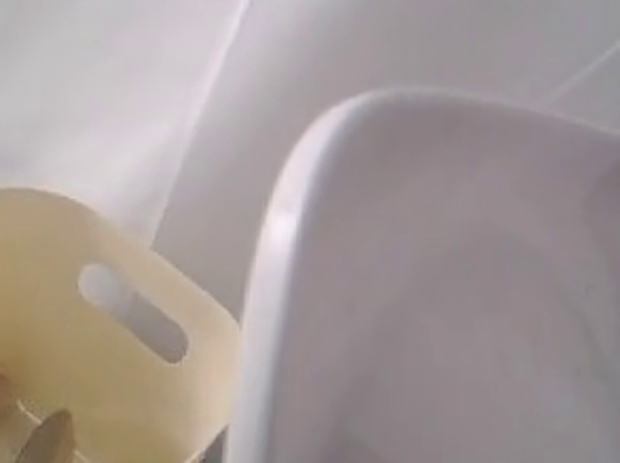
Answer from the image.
**Question:** What depth does the camera see pixel x=64, y=305 at in inches? No need to be exact. Answer in a sentence.
**Answer:** It's about 23 inches away.

**Question:** How much is the distance from pixel x=312, y=3 to pixel x=64, y=305 in inches? No need to be exact. Answer in a sentence.
**Answer:** It comes to 8 inches.

**Question:** Camera-to-pixel x=197, y=434 range in inches? No need to be exact. Tell me briefly.
**Answer:** Maybe 22 inches.

